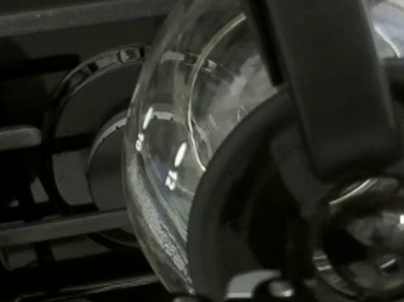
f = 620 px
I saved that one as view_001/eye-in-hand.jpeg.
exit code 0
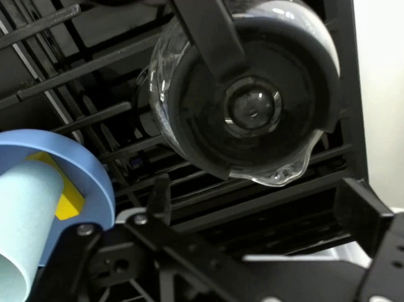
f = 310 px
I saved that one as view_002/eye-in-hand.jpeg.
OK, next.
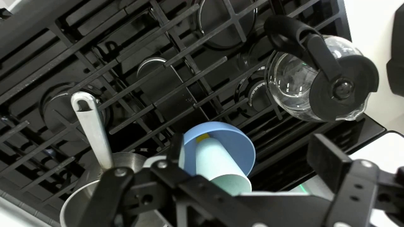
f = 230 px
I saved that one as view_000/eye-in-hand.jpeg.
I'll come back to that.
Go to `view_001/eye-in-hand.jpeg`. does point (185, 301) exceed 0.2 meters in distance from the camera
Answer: No
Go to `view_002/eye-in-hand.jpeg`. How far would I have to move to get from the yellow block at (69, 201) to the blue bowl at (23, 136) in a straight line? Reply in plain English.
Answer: The real-world distance between the yellow block at (69, 201) and the blue bowl at (23, 136) is approximately 0.101 meters.
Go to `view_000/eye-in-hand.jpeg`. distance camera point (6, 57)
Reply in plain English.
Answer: Point (6, 57) is at a depth of 0.366 meters.
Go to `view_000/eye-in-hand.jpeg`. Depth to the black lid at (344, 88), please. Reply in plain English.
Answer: The estimated depth of the black lid at (344, 88) from the camera is 0.346 meters.
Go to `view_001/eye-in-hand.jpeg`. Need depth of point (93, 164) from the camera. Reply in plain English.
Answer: Along the camera's viewing axis, point (93, 164) is 0.354 meters out.
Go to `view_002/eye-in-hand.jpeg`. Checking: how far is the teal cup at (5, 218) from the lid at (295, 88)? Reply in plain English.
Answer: The lid at (295, 88) lies at a distance from the teal cup at (5, 218) of about 0.236 meters.
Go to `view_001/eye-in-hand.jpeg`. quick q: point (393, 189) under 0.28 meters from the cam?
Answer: Yes
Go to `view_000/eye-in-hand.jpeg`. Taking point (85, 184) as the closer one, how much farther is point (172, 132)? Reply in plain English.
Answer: Point (172, 132) sits deeper in the scene than point (85, 184), by 0.120 meters.
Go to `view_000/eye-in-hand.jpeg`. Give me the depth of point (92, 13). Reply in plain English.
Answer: Along the camera's viewing axis, point (92, 13) is 0.369 meters out.
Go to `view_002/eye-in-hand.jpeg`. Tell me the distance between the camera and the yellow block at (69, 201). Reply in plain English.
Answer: Seen from the camera, the yellow block at (69, 201) lies at a depth of 0.359 meters.
